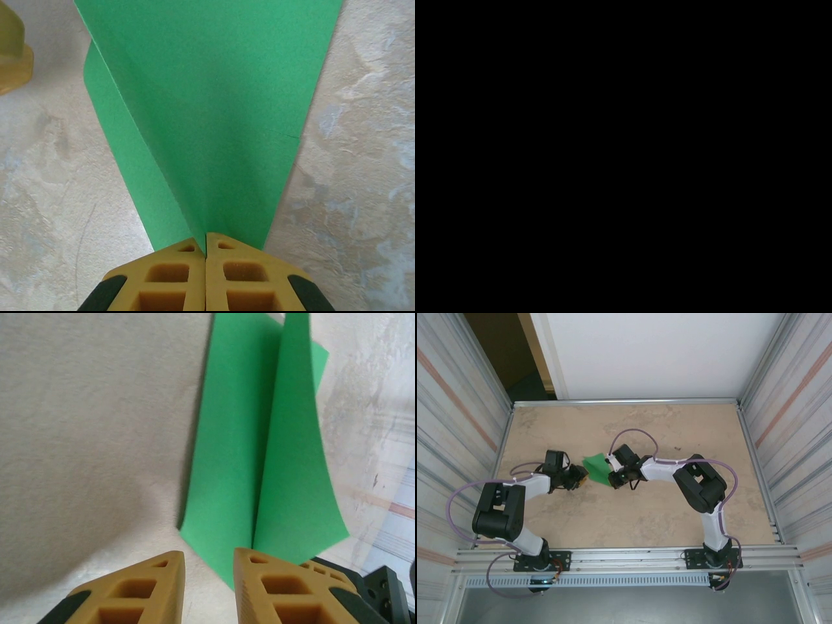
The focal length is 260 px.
Query: Find the real distance, not the image one, between the surface at column 14, row 228 and the surface at column 315, row 159.
Result: approx. 151 mm
Query: Give me the range from the camera to the green paper at column 208, row 97.
Result: approx. 99 mm
Query: depth of the surface at column 44, row 116
Result: approx. 130 mm
Query: How far do you reckon the green paper at column 208, row 97 is from the surface at column 149, row 22?
Result: approx. 44 mm
